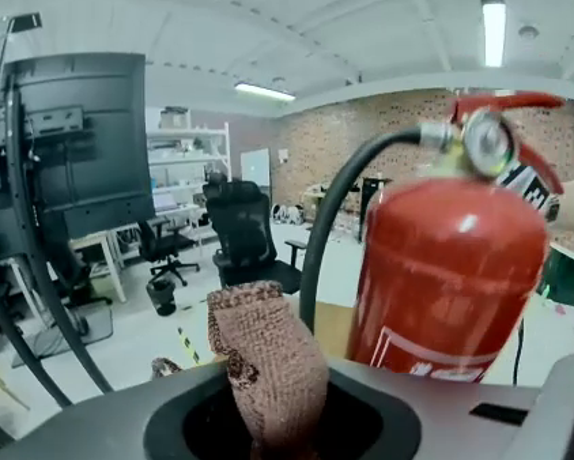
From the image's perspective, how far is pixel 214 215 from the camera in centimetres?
146.1

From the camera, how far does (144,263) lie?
2531 mm

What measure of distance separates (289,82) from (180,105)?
6.650 ft

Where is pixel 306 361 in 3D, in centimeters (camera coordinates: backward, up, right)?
(-7.1, -5.1, 0.8)

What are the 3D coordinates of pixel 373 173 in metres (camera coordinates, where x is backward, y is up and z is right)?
(-3.399, 0.989, 1.491)

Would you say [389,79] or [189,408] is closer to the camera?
[189,408]

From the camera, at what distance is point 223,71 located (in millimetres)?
2896

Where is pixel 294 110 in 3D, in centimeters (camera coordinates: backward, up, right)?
(-415.1, 257.2, 17.7)

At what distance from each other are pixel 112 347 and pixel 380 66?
4799mm

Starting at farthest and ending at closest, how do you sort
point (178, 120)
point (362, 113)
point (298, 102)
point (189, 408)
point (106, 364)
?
point (298, 102), point (362, 113), point (178, 120), point (106, 364), point (189, 408)

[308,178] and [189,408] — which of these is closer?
[189,408]

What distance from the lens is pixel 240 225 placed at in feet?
5.087

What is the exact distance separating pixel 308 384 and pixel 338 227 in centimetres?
377.2

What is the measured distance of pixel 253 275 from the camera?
4.774 ft

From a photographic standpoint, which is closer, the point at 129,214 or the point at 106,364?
the point at 129,214

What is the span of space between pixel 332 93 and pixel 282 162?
1.849 metres

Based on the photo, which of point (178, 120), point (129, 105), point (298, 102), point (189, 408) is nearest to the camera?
point (189, 408)

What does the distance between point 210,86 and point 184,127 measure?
1.083 m

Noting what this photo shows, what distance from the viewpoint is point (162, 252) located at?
1931 mm

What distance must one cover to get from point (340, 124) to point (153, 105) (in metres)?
3.318

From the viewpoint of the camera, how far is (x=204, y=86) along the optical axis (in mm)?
3068

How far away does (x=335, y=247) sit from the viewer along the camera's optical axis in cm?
315.4

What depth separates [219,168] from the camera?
144.63 inches
